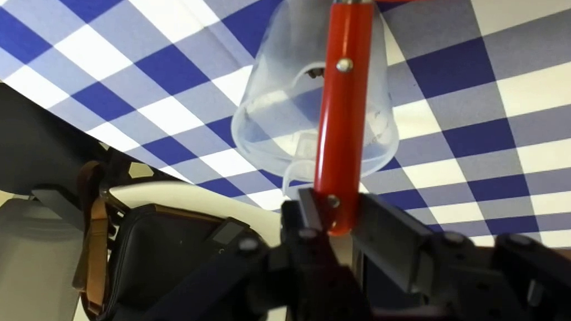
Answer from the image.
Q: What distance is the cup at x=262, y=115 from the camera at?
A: Along the camera's viewing axis, the cup at x=262, y=115 is 7.7 inches out.
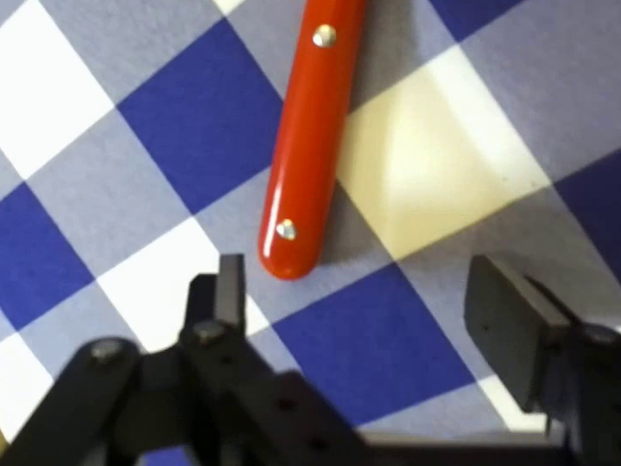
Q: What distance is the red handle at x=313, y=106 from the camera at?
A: Along the camera's viewing axis, the red handle at x=313, y=106 is 6.3 inches out.
